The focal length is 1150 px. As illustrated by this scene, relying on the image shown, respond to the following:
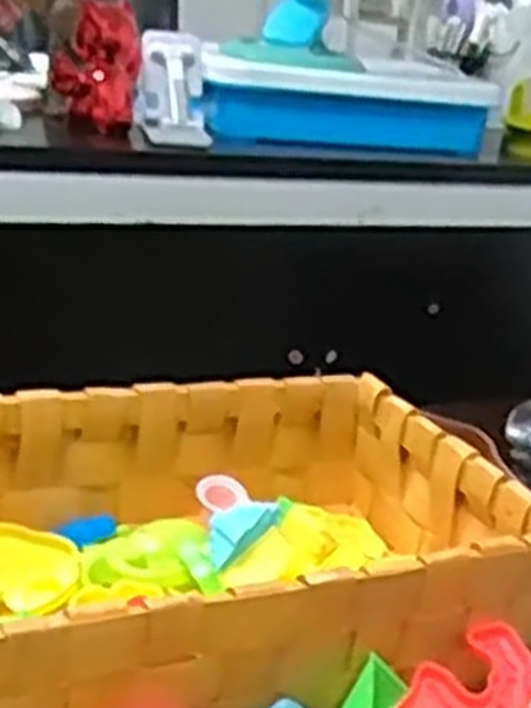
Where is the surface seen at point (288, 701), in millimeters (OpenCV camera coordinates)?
(10, 162, 522)

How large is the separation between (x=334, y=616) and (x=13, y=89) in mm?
1091

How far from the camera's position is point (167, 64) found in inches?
51.40

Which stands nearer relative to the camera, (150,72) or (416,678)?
(416,678)

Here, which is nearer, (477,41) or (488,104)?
(488,104)

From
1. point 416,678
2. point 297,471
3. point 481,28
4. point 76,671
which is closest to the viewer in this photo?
point 76,671

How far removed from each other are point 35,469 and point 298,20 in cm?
87.6

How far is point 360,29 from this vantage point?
2.57m

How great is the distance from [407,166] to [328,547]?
817mm

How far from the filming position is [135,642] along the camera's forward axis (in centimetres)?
47.0

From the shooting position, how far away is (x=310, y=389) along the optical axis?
74.5cm

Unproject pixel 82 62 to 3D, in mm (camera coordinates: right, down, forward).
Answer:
(-189, -300, 1254)

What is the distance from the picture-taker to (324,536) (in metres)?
0.67

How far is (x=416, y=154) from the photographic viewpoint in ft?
4.63

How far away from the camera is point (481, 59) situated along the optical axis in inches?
67.22

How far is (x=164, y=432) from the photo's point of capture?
2.319ft

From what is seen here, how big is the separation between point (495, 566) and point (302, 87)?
2.979 ft

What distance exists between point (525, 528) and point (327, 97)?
2.857 feet

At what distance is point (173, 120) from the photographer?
1278mm

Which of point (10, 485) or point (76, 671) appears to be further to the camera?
point (10, 485)

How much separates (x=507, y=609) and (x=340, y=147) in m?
0.90

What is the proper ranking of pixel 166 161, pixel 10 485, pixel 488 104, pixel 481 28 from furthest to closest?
pixel 481 28
pixel 488 104
pixel 166 161
pixel 10 485

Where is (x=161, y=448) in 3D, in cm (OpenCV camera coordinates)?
(-6.4, 5.9, 71.0)
